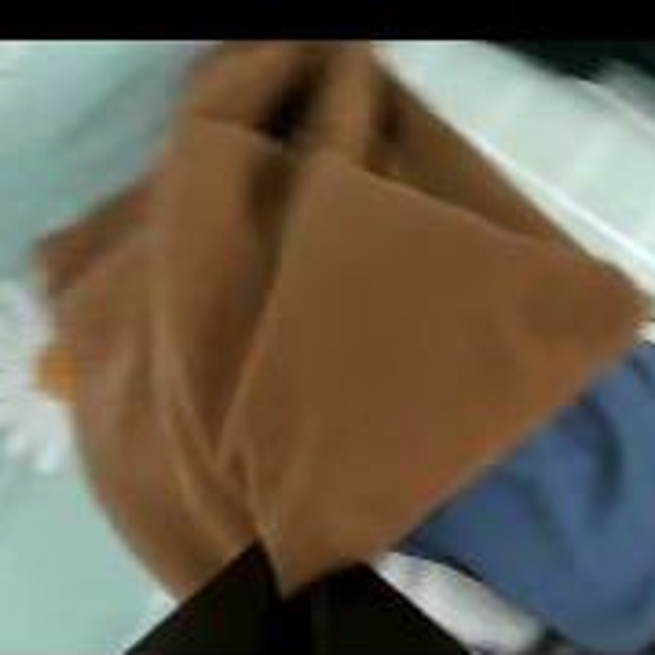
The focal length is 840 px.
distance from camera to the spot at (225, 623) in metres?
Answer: Roughly 0.138 meters.
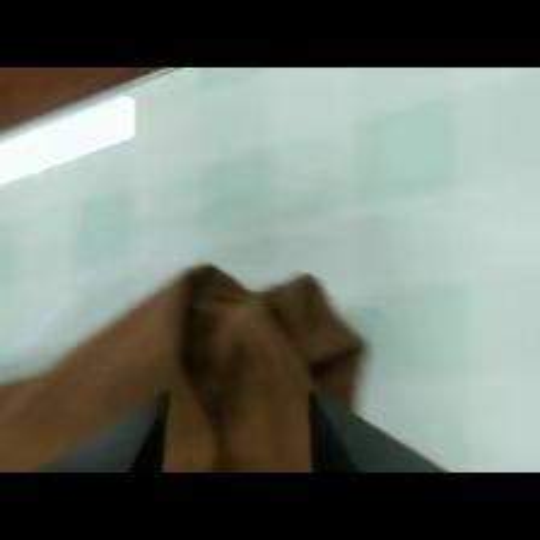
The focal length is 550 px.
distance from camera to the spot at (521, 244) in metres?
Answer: Roughly 0.208 meters.
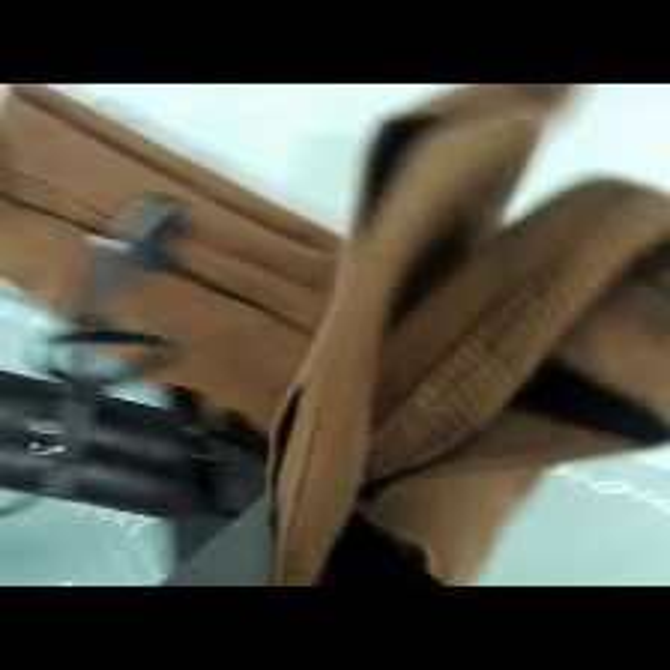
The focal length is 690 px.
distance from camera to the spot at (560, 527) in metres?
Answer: Roughly 0.413 meters.
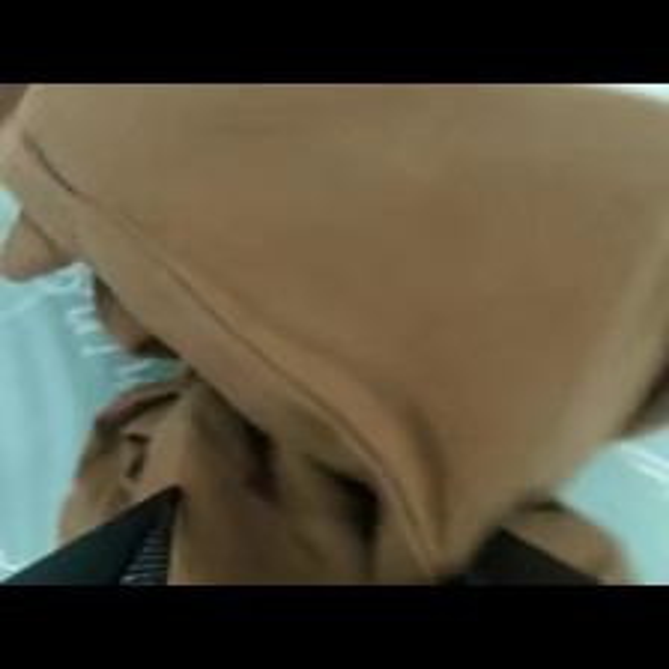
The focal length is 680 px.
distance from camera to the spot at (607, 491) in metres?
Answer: Roughly 0.255 meters.
